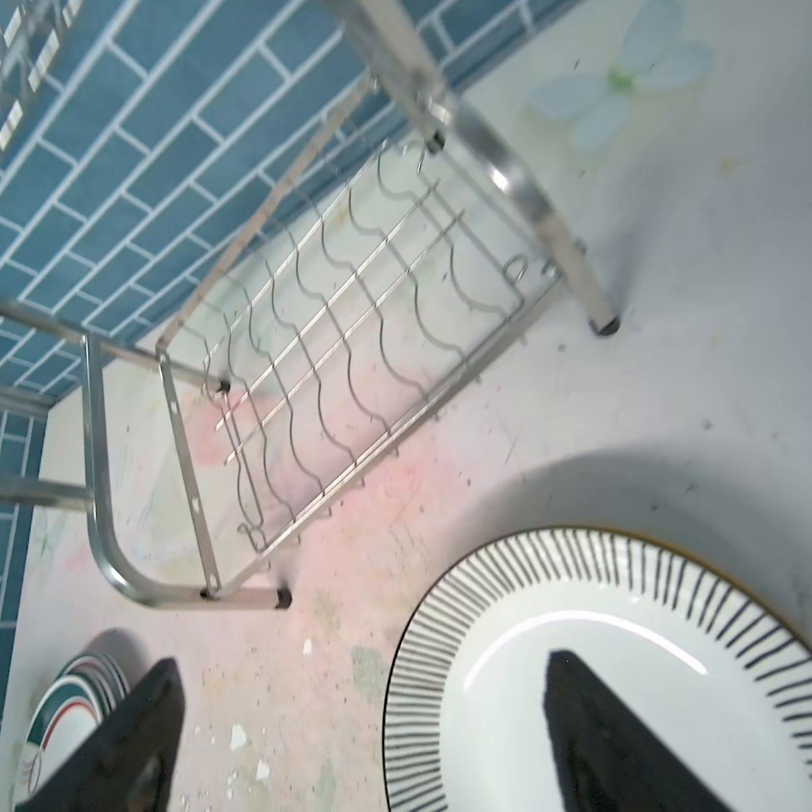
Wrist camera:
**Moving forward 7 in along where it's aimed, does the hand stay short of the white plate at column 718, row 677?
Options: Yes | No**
No

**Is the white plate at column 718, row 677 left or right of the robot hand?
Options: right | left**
right

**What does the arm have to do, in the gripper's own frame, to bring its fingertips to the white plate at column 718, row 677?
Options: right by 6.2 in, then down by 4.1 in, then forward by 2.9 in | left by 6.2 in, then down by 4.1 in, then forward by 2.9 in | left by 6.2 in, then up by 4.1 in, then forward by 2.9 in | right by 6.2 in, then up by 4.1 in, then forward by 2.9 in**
right by 6.2 in, then down by 4.1 in, then forward by 2.9 in

